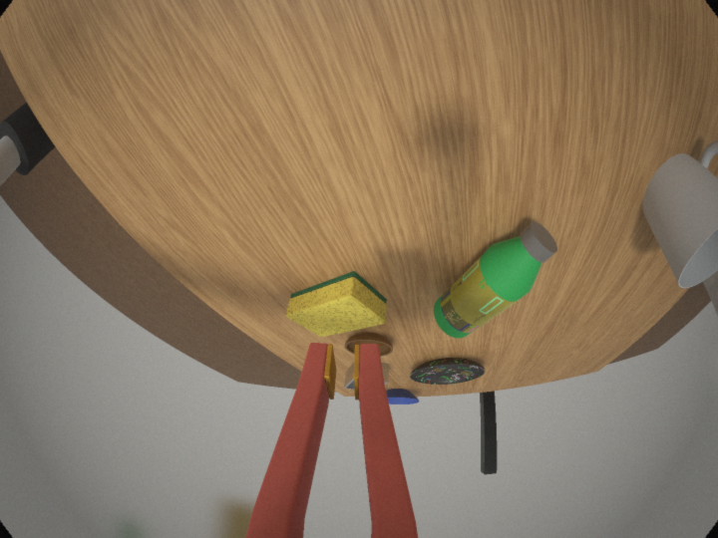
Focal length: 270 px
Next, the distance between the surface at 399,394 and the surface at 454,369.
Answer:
20.7 centimetres
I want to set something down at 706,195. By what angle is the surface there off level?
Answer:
88°
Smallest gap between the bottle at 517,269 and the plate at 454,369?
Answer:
17.8 centimetres
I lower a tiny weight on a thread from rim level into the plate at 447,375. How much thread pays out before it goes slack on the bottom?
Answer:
1.5 centimetres
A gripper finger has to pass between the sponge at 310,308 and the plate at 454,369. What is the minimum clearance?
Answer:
20.1 centimetres
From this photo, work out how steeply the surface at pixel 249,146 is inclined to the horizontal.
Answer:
0°
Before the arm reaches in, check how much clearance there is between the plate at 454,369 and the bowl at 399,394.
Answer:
11.9 centimetres
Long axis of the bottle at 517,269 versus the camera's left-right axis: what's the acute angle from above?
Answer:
73°
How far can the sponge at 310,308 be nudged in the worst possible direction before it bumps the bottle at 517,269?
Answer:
5.3 centimetres
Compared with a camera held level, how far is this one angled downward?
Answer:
37°
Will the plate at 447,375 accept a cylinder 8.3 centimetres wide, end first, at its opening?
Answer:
Yes
